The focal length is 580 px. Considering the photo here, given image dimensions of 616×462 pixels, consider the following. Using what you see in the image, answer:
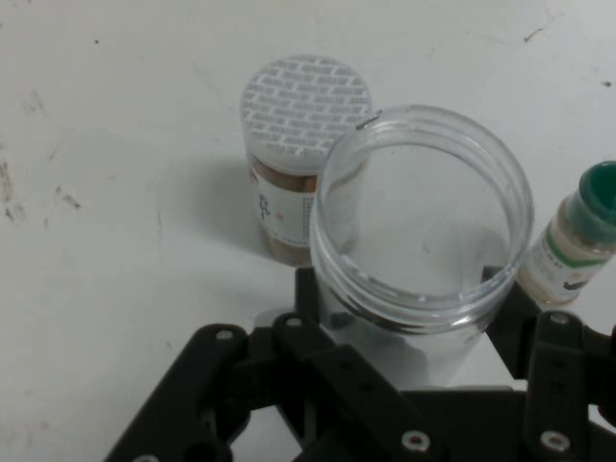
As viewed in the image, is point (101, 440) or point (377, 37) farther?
point (377, 37)

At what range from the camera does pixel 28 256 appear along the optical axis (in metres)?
0.374

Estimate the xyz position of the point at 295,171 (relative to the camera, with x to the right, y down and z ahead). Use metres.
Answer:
(-0.007, -0.028, 0.277)

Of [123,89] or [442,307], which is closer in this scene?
[442,307]

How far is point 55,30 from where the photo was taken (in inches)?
18.63

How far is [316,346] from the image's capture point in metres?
0.135

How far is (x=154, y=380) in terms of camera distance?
335mm

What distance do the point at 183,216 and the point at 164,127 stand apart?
78mm

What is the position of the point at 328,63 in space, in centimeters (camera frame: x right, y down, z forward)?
(1.0, -8.4, 29.3)

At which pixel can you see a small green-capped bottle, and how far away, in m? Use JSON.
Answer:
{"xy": [577, 237], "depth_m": 0.292}

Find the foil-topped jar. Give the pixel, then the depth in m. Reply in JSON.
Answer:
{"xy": [301, 144], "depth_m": 0.270}

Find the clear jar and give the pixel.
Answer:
(423, 249)

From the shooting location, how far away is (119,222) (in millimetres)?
385

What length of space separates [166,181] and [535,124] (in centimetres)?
26.7

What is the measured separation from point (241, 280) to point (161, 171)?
0.335ft

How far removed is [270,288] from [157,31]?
0.805ft

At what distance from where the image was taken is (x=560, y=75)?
44.8cm

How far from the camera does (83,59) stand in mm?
457

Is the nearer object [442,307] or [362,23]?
[442,307]

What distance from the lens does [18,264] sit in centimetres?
37.1
